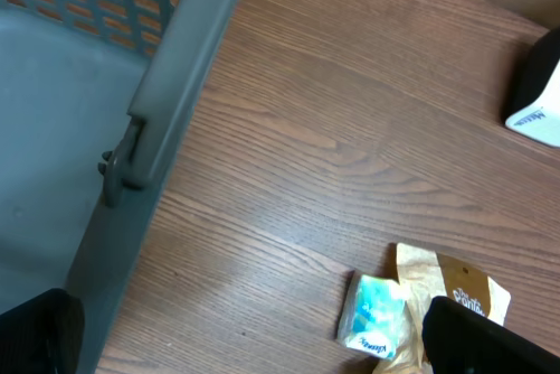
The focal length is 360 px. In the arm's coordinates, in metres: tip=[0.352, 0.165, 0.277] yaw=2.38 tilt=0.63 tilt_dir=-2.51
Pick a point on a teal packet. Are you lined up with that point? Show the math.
Teal packet: pixel (373, 317)
Spot straight below the gripper: (213, 259)
Error right in the picture ≈ 0.155 m
Error up in the picture ≈ -0.052 m
Picture right, in the arm's axes = (cos(yaw), sin(yaw)) = (cos(2.38), sin(2.38)) = (-0.724, 0.690)
Picture up, in the arm's axes = (-sin(yaw), cos(yaw)) = (-0.690, -0.724)
Move = error right * picture right + error up * picture up = 0.155 * (-0.724, 0.690) + (-0.052) * (-0.690, -0.724) = (-0.076, 0.145) m
Goal = tip + move = (0.352, 0.165) + (-0.076, 0.145) = (0.276, 0.310) m
Length of the move = sqrt((-0.076)^2 + 0.145^2) = 0.164 m
Lined up (within 0.02 m)? 0.164 >= 0.02, so no
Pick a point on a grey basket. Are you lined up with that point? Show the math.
Grey basket: pixel (28, 58)
Spot straight below the gripper: (213, 259)
Error right in the picture ≈ -0.184 m
Error up in the picture ≈ 0.192 m
Picture right, in the arm's axes = (cos(yaw), sin(yaw)) = (cos(2.38), sin(2.38)) = (-0.724, 0.690)
Picture up, in the arm's axes = (-sin(yaw), cos(yaw)) = (-0.690, -0.724)
Move = error right * picture right + error up * picture up = -0.184 * (-0.724, 0.690) + 0.192 * (-0.690, -0.724) = (0.001, -0.266) m
Goal = tip + move = (0.352, 0.165) + (0.001, -0.266) = (0.353, -0.101) m
Length of the move = sqrt(0.001^2 + (-0.266)^2) = 0.266 m
Lined up (within 0.02 m)? 0.266 >= 0.02, so no
